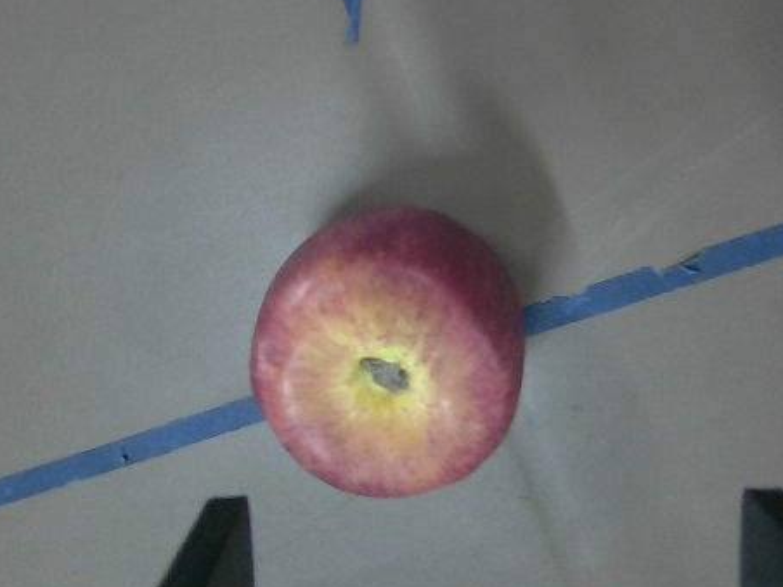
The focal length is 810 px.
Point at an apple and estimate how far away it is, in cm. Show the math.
Location: (387, 347)
Edge pixels: (388, 210), (388, 496)
Span in the image = 496 - 210 = 286 px
Real span ≈ 7.3 cm
Distance = focal length * real span / span in the image = 810 * 7.3 / 286 = 20.7 cm
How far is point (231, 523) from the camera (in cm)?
13.4
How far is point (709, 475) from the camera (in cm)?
25.6
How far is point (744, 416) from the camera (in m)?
0.25
